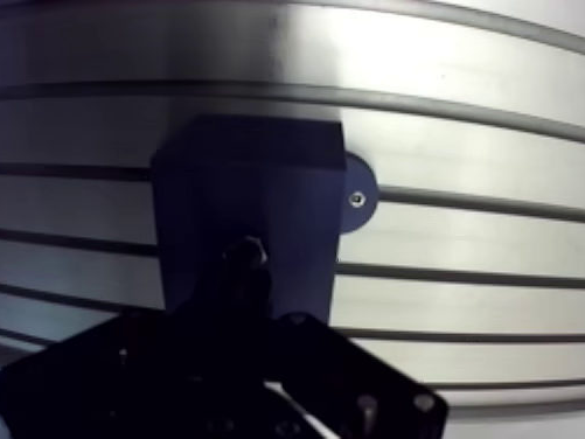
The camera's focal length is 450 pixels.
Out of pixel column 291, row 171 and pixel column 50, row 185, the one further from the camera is pixel column 50, row 185.
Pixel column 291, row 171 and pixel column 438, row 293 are 151 millimeters apart.
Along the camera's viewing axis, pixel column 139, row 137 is 233 millimeters out.
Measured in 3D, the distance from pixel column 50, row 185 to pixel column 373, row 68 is 202 millimeters.
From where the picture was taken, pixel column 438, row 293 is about 265 millimeters away.
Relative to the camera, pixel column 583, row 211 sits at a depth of 237 millimeters.
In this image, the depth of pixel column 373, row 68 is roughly 207 millimeters.
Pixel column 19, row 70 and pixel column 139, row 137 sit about 90 millimeters from each other.
